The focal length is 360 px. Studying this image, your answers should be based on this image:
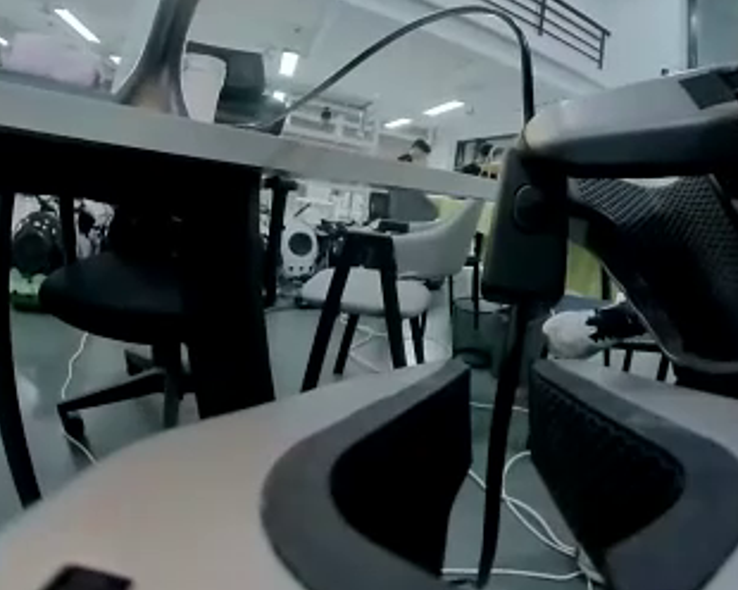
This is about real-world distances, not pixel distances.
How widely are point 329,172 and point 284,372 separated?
1.432 m

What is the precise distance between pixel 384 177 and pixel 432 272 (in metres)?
0.752

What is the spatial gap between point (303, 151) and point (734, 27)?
5.240 m

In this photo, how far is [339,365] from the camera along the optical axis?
148.6 cm

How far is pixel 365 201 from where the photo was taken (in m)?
3.461

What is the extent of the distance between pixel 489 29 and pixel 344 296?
11.223ft

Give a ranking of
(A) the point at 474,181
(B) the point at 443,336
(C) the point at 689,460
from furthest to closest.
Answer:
1. (B) the point at 443,336
2. (A) the point at 474,181
3. (C) the point at 689,460

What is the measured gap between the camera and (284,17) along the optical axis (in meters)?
3.139

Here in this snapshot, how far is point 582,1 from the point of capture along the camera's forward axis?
3117 millimetres

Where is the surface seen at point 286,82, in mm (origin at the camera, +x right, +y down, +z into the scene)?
(-1246, -2682, 4397)

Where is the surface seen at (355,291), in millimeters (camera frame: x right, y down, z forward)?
(-36, -9, 1053)

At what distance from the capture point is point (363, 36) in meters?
3.249

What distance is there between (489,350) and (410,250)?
3.052 feet

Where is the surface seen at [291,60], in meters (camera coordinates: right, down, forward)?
(-1.152, -2.798, 4.062)

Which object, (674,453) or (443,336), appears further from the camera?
(443,336)

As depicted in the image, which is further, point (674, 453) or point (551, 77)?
point (551, 77)

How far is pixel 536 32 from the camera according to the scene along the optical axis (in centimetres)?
311.0

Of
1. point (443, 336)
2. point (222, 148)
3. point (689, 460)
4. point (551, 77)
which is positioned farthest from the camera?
point (551, 77)

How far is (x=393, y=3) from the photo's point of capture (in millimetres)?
2594

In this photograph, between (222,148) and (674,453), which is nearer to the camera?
(674,453)

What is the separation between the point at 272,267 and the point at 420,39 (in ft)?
10.350

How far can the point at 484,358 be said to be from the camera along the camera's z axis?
1.627m

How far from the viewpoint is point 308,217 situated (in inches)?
123.16
